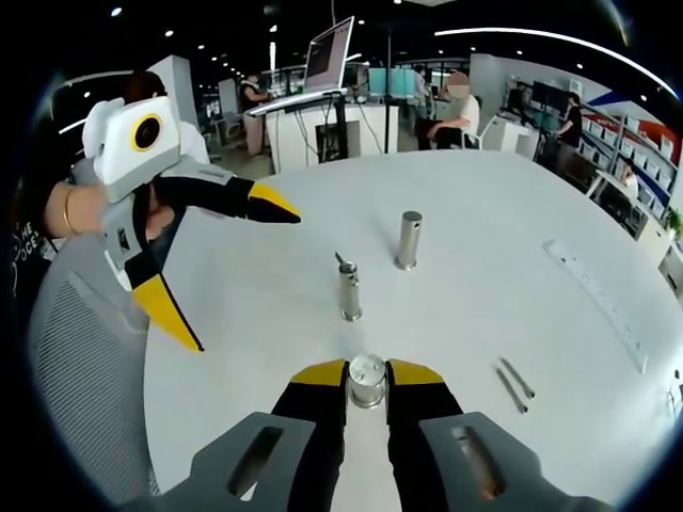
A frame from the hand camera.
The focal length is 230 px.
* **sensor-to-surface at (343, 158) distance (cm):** 82
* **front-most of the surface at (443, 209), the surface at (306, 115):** surface at (443, 209)
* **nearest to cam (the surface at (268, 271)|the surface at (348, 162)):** surface at (268, 271)
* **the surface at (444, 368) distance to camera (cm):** 16
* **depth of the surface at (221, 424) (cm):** 13
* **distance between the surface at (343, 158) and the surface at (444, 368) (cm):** 83
